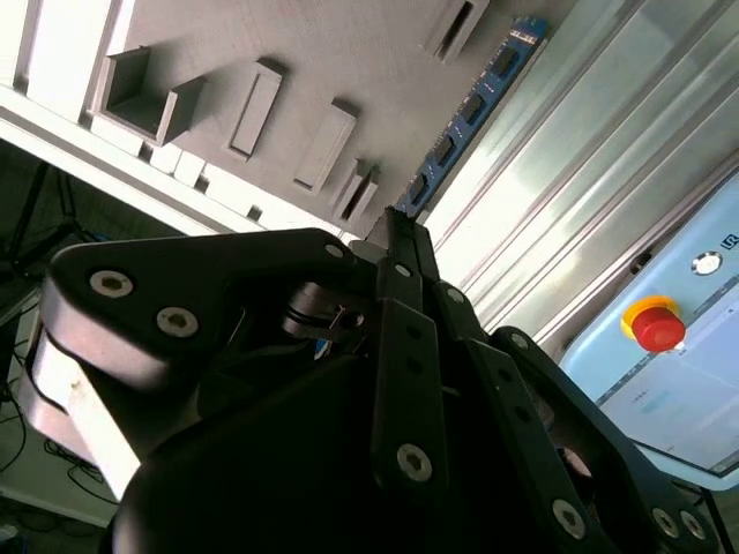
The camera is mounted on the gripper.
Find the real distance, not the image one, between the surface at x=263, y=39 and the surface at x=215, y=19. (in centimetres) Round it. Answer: Somewhere around 3 centimetres.
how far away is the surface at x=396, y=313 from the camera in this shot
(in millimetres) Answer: I'd say 98 millimetres.
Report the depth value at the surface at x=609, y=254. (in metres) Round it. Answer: Approximately 0.32 metres.
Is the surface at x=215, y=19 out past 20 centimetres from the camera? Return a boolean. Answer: True
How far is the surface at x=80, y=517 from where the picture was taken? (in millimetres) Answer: 1754 millimetres, roughly.
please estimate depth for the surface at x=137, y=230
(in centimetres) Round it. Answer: Close to 123 centimetres.
